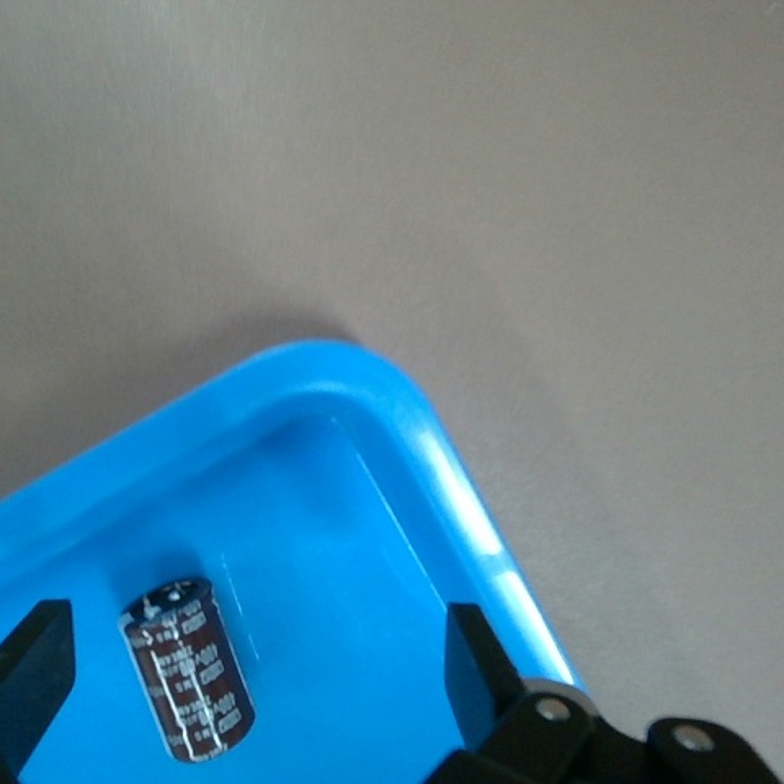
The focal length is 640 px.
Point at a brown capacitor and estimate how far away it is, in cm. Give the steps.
Location: (172, 628)
Edges: (160, 588), (216, 755)
Size in the image = √((216 − 160)² + (755 − 588)²) = 176 px
True size ≈ 5.1 cm
Distance from the camera = focal length × true size ÷ size in the image = 640 × 5.1 ÷ 176 = 18.5 cm
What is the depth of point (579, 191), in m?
0.20
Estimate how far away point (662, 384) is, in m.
0.21
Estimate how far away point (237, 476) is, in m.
0.20
